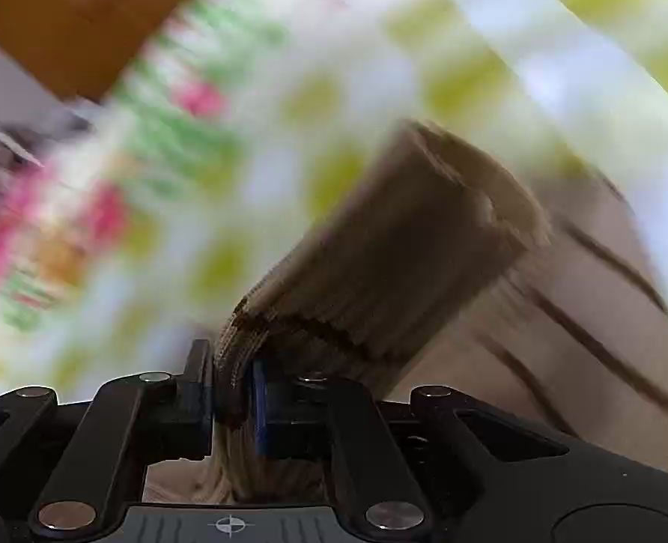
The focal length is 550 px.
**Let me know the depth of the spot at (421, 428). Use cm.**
8.6 centimetres.

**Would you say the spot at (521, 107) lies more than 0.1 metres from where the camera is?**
Yes.

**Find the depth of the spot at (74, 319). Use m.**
0.543 metres.

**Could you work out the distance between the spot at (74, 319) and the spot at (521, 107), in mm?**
479 millimetres.

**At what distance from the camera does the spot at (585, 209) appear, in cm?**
22.0 centimetres.

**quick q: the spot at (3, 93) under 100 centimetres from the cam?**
No.

